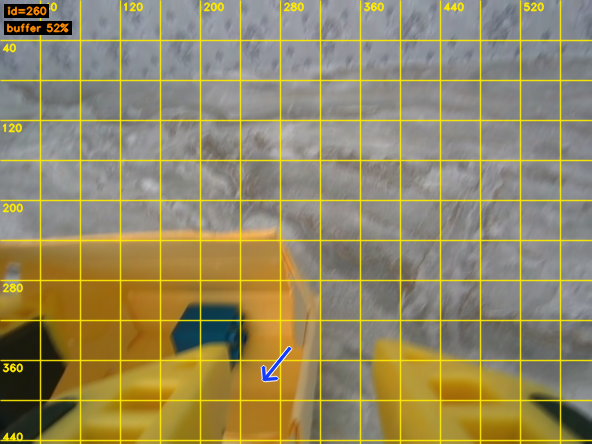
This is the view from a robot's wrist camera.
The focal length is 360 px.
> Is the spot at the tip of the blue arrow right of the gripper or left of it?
left
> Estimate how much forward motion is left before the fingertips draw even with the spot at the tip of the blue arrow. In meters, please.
0.106
